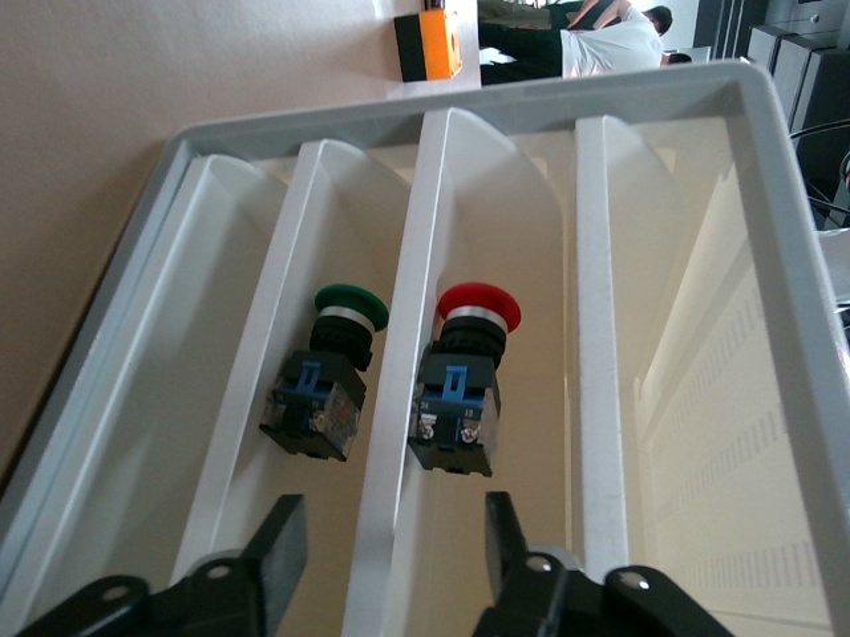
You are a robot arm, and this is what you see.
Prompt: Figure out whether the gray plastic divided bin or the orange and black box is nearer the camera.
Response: The gray plastic divided bin.

